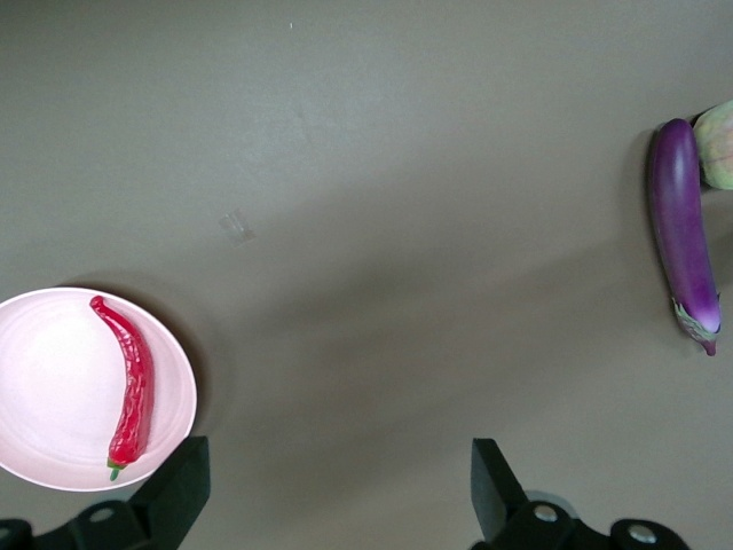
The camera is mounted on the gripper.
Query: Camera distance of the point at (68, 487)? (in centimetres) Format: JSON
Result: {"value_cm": 40.6}
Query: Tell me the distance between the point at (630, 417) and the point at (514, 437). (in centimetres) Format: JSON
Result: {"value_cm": 13.5}
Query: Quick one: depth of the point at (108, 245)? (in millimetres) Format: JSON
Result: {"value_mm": 383}
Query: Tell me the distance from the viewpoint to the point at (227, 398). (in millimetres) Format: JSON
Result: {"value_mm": 430}
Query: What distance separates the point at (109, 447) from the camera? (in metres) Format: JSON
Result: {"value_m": 0.409}
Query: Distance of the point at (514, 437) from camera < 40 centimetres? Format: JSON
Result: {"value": false}
